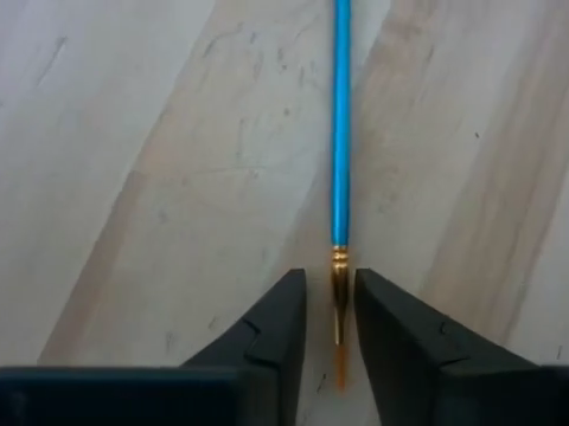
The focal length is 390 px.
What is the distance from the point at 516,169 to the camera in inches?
4.25

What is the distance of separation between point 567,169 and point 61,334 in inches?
5.68

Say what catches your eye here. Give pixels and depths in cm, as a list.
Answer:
- brush (339, 130): 10.0 cm

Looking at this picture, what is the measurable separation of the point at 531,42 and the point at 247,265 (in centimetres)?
10.3

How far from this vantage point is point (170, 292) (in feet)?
0.31

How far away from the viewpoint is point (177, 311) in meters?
0.10

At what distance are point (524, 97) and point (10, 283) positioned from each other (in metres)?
0.14

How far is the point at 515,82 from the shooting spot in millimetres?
108

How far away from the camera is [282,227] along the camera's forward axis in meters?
0.10

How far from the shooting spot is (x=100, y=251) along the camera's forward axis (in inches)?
3.69

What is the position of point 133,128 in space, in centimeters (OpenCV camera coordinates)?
(-3.7, -2.1, 9.5)

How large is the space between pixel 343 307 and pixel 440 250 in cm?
3.2

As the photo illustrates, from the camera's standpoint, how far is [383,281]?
0.10 metres

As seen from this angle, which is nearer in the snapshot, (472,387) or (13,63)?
(472,387)

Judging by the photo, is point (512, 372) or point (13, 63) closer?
point (512, 372)

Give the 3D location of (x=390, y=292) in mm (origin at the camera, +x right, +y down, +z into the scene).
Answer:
(24, 18, 87)

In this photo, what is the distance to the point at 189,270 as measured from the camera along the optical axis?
96 millimetres
